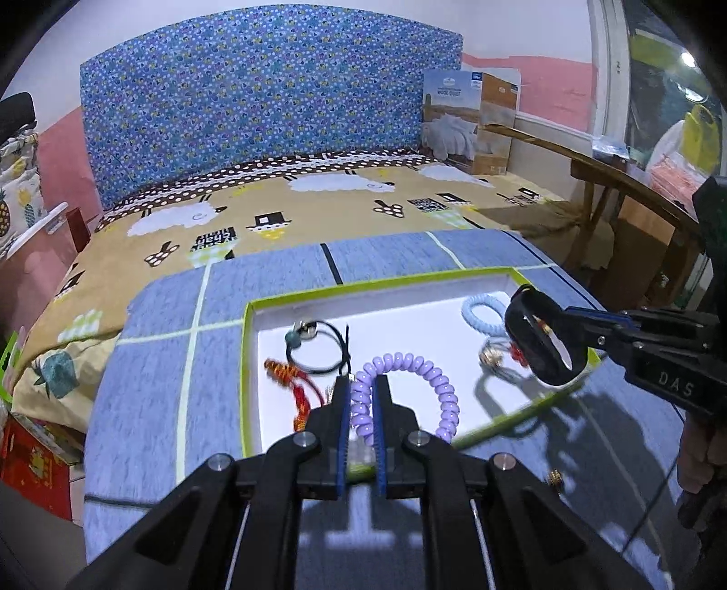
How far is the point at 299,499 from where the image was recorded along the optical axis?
0.058 meters

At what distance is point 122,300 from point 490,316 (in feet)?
1.822

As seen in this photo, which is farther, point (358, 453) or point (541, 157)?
point (541, 157)

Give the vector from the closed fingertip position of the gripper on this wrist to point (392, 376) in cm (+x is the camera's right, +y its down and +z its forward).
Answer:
(2.5, 1.4, 7.6)

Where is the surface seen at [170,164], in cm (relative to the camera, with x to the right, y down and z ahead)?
(-83.6, -64.8, 89.4)

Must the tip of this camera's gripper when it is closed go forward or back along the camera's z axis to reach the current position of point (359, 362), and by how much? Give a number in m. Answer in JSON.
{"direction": "forward", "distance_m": 0.085}

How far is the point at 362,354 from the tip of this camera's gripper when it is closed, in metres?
0.092

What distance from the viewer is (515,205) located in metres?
0.781

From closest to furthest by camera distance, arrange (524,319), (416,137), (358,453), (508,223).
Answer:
(524,319) < (358,453) < (508,223) < (416,137)

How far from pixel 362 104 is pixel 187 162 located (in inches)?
33.79

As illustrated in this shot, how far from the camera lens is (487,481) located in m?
0.060

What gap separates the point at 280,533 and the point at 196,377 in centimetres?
19.6

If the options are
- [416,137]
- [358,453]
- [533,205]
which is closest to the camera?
[358,453]

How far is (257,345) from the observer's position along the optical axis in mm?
226

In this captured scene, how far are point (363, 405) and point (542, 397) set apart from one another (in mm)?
125

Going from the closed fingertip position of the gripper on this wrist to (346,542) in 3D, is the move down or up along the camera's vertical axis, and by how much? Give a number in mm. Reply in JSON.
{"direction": "down", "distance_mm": 93}

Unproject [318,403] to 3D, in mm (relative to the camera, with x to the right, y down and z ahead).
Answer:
(-29, 64, 187)

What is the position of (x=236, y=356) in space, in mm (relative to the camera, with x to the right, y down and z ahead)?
(-105, 37, 218)

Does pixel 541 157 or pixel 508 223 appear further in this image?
pixel 541 157

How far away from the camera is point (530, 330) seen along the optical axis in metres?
0.128

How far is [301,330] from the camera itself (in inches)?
9.10

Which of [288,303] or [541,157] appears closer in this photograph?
[288,303]

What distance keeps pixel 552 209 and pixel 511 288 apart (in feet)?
2.521

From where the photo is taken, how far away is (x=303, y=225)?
0.579 metres

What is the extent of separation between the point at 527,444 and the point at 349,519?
13.2 centimetres

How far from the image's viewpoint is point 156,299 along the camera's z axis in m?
0.270

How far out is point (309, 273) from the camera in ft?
1.017
